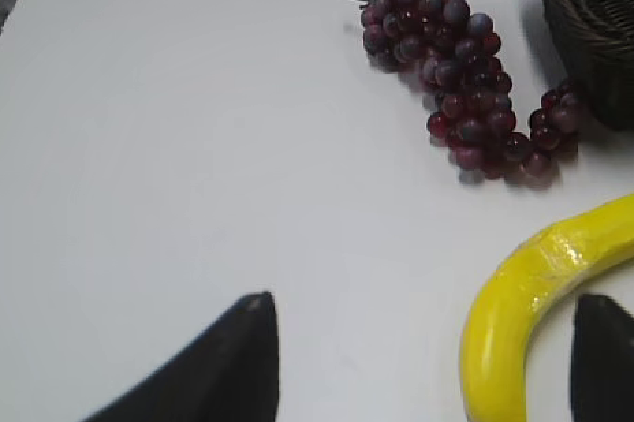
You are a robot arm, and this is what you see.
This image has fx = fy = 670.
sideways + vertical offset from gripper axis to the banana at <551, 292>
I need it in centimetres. The gripper should go 7.2 centimetres to the right and 12.2 centimetres down.
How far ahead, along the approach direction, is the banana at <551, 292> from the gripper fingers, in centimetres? About 21.8 centimetres.
